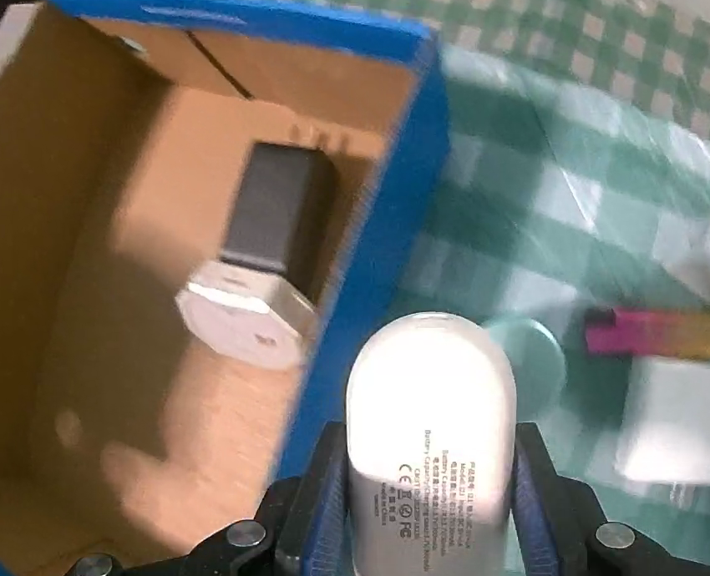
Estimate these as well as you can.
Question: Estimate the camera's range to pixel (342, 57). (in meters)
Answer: Pixel (342, 57) sits 0.197 meters from the camera.

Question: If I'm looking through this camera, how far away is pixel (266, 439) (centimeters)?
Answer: In camera coordinates, pixel (266, 439) has a depth of 26.9 centimeters.

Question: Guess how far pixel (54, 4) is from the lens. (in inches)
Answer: From the viewpoint of this photo, pixel (54, 4) is 8.7 inches away.

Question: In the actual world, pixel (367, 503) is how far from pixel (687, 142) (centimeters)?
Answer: The Euclidean distance from pixel (367, 503) to pixel (687, 142) measures 25.9 centimeters.

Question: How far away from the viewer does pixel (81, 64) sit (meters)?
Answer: Relative to the camera, pixel (81, 64) sits at a depth of 0.262 meters.

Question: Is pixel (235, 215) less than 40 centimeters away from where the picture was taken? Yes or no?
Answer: yes

